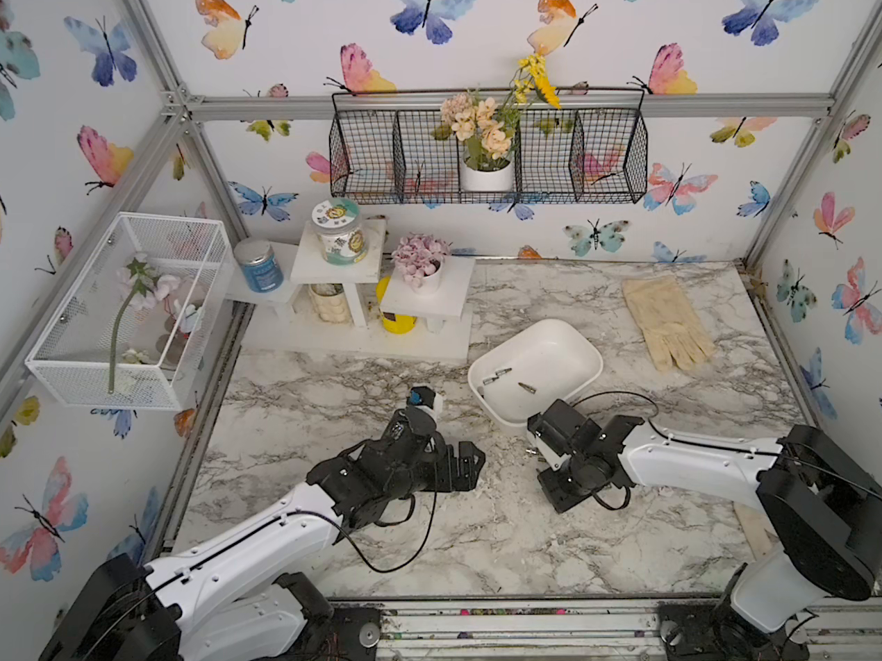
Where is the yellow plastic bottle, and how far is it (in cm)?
(396, 324), 105.5 cm
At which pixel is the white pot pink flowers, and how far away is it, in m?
(419, 257), 0.886 m
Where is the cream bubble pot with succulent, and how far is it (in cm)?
(329, 298), 104.7 cm
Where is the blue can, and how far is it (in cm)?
(262, 272), 92.2 cm
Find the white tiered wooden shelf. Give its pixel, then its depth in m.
(364, 310), 1.070 m
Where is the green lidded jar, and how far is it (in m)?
(342, 239), 0.866 m
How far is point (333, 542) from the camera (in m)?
0.56
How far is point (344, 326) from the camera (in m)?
1.10
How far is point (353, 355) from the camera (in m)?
1.07
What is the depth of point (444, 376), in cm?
103.6
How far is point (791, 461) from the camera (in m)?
0.50
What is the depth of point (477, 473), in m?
0.76
